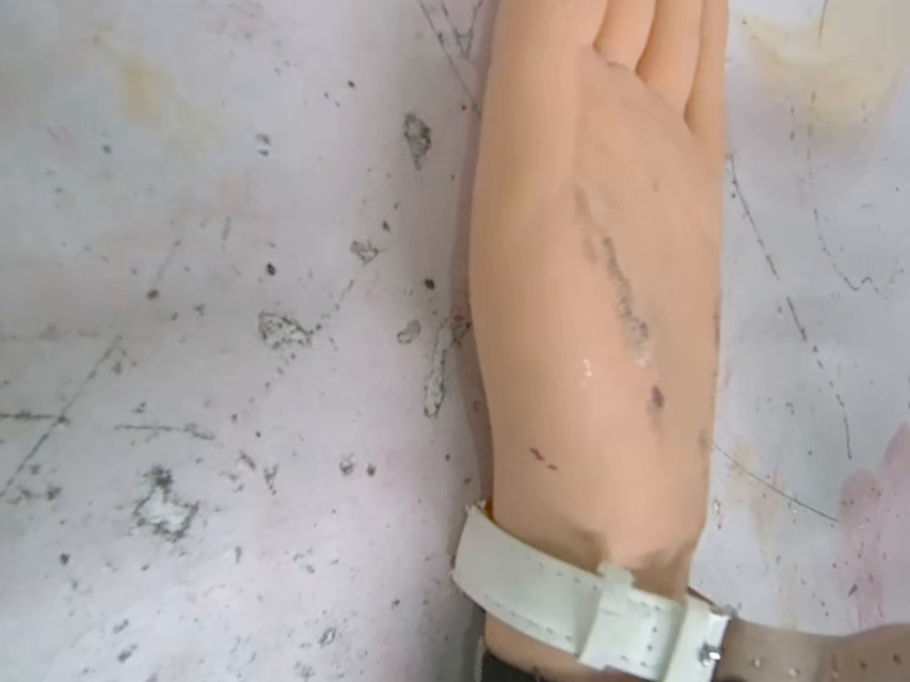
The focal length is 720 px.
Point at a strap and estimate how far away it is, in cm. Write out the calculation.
Pixel: (637, 632)
Opposite edges: (458, 554), (716, 662)
Apparent size = √((716 − 458)² + (662 − 554)²) = 280 px
Real size ≈ 5.7 cm
Distance from the camera = focal length × real size ÷ apparent size = 720 × 5.7 ÷ 280 = 14.7 cm
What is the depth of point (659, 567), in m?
0.152
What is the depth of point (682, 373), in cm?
15.7
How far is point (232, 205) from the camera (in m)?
0.135
